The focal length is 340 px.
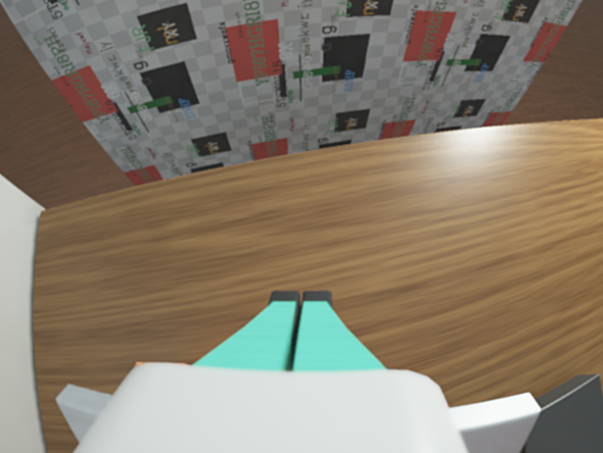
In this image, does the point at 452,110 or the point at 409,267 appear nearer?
the point at 409,267

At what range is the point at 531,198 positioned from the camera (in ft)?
0.901

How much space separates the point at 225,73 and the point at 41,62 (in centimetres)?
24.0

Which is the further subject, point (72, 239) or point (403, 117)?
point (403, 117)

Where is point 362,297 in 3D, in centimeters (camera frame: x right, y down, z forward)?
(4.5, 5.3, 24.7)

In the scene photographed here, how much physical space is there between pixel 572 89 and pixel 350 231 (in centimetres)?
223.8

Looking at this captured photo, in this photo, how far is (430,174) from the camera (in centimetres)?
28.5

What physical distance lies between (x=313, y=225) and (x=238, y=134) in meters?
0.307

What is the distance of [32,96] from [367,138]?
218.0 centimetres

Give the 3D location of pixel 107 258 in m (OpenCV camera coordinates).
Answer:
(-0.167, 0.028, 0.262)

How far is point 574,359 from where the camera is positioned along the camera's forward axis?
21.6 cm

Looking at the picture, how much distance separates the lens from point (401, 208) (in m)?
0.273

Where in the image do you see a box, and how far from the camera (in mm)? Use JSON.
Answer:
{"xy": [566, 442], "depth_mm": 165}

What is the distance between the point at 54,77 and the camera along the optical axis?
31.8cm

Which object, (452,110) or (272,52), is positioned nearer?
(272,52)

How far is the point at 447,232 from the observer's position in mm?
265

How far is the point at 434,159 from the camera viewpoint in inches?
11.45

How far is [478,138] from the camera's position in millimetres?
300
